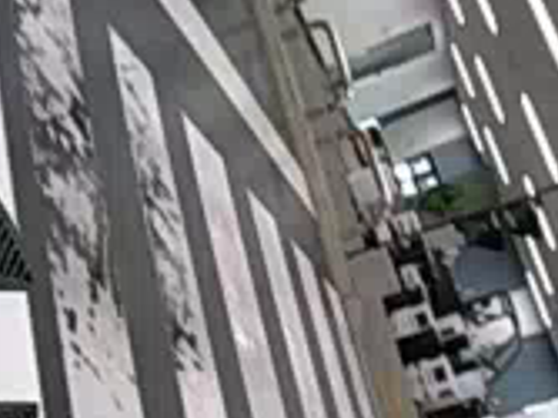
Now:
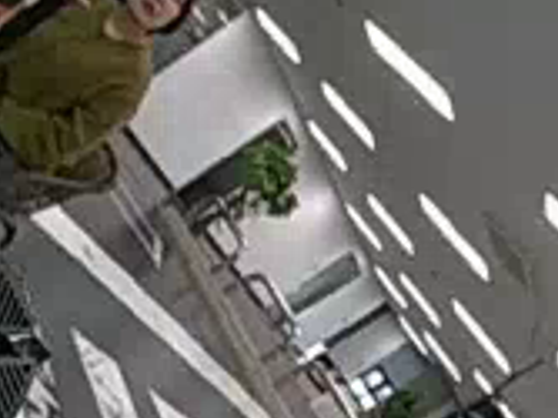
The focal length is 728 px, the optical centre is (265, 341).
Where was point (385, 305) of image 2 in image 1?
[452, 90]
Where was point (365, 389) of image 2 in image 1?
[409, 175]
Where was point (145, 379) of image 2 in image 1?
[179, 101]
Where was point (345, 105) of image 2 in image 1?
out of view
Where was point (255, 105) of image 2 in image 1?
out of view
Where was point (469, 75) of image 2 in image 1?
out of view
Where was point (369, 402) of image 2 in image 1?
[409, 189]
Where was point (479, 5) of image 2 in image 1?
out of view
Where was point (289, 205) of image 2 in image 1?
out of view
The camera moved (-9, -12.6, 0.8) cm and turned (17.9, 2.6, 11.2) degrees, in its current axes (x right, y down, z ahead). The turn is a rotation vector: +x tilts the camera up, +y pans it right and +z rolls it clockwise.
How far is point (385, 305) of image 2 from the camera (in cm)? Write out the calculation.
Match in image 1: (452, 90)
Lens distortion: small
With the camera's turn undone = (452, 90) rotated by (-17.9, -2.6, -11.2) degrees = (380, 301)
Parallax in x = 380 - 385 = -5 px, too small to triangulate
Estimated depth ≈ 787.9 cm
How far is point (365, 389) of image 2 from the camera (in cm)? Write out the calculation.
Match in image 1: (409, 175)
Lens distortion: small
With the camera's turn undone = (409, 175) rotated by (-17.9, -2.6, -11.2) degrees = (360, 384)
Parallax in x = 360 - 365 = -5 px, too small to triangulate
Estimated depth ≈ 786.5 cm
